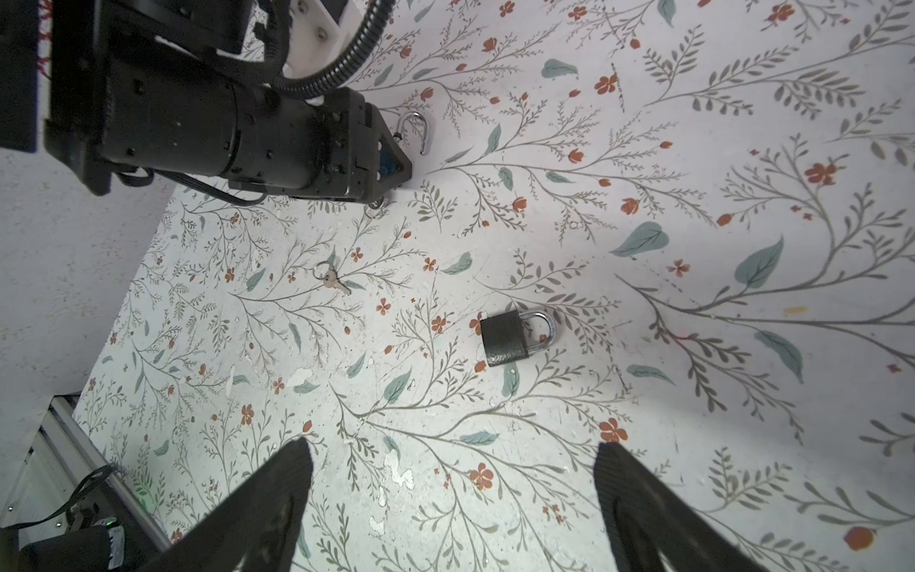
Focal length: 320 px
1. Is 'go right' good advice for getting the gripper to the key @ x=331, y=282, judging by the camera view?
No
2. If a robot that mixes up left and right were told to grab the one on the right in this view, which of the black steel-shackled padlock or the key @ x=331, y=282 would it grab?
The key
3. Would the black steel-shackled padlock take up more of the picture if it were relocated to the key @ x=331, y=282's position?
No
